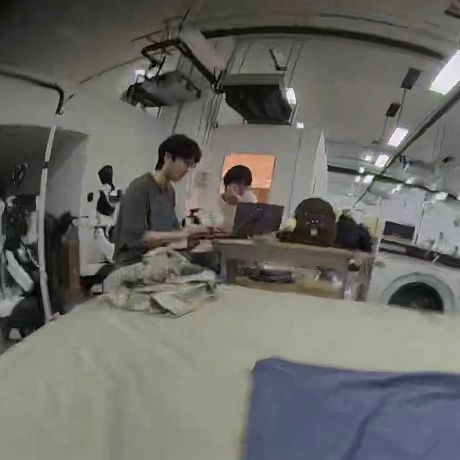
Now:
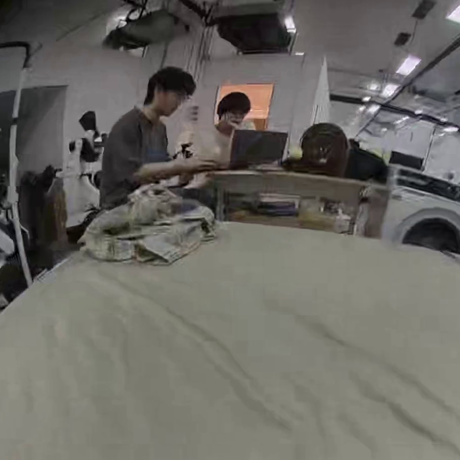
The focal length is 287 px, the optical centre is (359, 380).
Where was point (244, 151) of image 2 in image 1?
[245, 222]
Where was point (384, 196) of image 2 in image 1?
[370, 263]
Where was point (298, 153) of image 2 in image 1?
[292, 225]
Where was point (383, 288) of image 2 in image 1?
[358, 342]
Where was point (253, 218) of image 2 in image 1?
[253, 283]
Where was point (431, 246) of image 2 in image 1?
[416, 307]
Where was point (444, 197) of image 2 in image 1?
[423, 262]
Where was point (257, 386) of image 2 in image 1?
[244, 409]
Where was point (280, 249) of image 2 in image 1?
[272, 311]
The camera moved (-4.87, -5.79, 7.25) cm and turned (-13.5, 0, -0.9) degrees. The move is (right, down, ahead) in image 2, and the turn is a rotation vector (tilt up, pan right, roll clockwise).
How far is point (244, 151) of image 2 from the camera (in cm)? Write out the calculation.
In image 1: (245, 222)
Lens distortion: too large to triangulate
Depth ≈ 101.2 cm
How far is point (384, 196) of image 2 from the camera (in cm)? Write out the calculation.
In image 1: (370, 263)
Lens distortion: too large to triangulate
Depth ≈ 120.6 cm
